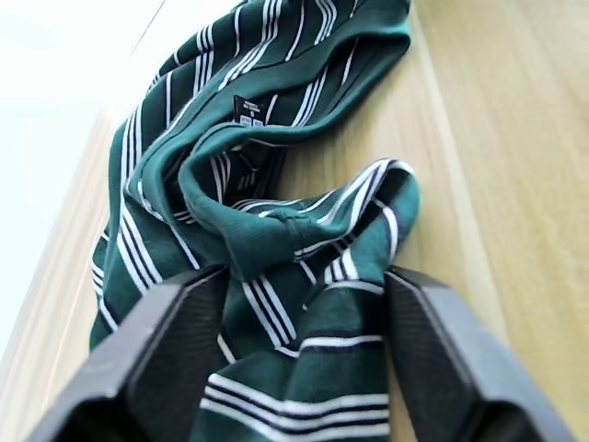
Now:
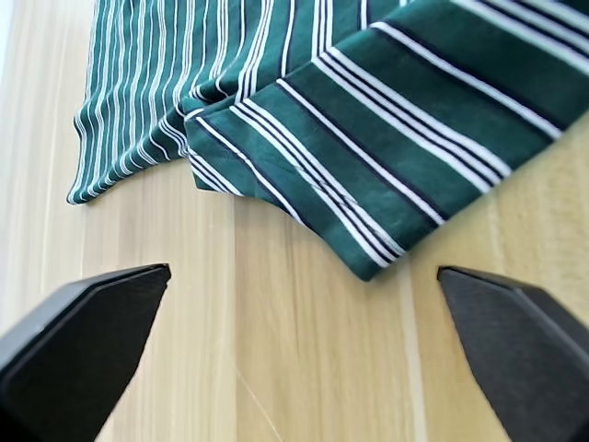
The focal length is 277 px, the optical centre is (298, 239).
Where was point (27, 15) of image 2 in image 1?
[71, 135]
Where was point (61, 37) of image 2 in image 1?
[92, 165]
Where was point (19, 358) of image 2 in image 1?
on the gripper
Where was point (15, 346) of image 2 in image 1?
on the gripper
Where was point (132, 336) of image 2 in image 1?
on the gripper
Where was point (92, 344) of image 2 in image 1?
on the gripper
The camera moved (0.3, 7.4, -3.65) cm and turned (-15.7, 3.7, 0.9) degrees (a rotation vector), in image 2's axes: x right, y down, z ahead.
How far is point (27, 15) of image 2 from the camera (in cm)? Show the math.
Same point in image 1: (71, 135)
Lens distortion: too large to triangulate
Depth ≈ 51.6 cm
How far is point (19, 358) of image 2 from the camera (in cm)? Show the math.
Same point in image 1: it moves with the camera, so can't triangulate
Depth ≈ 4.7 cm
